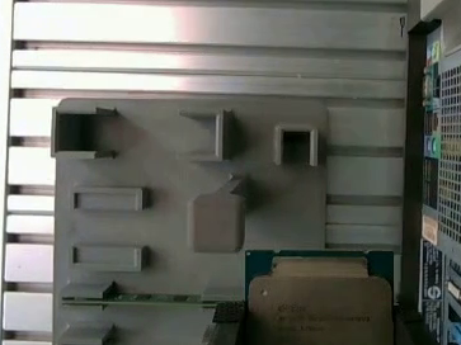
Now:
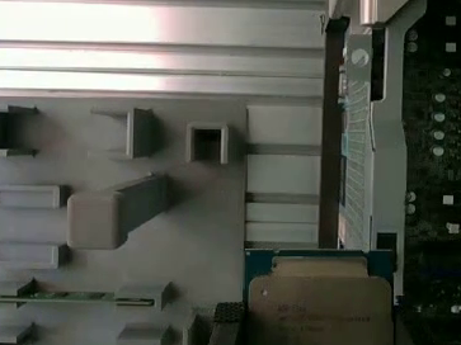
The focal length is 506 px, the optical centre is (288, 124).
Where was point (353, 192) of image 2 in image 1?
[457, 194]
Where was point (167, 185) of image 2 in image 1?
[248, 188]
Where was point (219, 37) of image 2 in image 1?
[298, 39]
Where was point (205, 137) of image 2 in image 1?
[288, 139]
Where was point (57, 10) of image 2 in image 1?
[135, 12]
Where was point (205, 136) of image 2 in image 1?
[288, 138]
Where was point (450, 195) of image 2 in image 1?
out of view
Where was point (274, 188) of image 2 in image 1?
[354, 190]
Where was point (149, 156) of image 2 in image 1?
[230, 158]
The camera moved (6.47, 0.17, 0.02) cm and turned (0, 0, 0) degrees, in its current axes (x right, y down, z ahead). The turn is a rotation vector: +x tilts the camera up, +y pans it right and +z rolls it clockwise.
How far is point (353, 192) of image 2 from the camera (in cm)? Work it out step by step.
In image 1: (457, 194)
Lens distortion: small
With the camera's turn undone = (457, 194) rotated by (0, 0, 0) degrees = (457, 194)
Parallax in x = 457 − 353 = 104 px
Pixels from centre = 457 − 288 = 169 px
Depth = (focal length × move right − pixels from centre × move ahead) ÷ parallax = (506 × 6.47 − 169 × 0.02) ÷ 104 = (3273.82 − 3.38) ÷ 104 = 3270.44 ÷ 104 = 31.4 cm
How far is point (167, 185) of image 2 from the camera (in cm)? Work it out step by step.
In image 1: (248, 188)
Lens distortion: small
With the camera's turn undone = (248, 188) rotated by (0, 0, 0) degrees = (248, 188)
Parallax in x = 248 − 167 = 81 px
Pixels from centre = 248 − 288 = -40 px
Depth = (focal length × move right − pixels from centre × move ahead) ÷ parallax = (506 × 6.47 − (-40) × 0.02) ÷ 81 = (3273.82 − (-0.8)) ÷ 81 = 3274.62 ÷ 81 = 40.4 cm
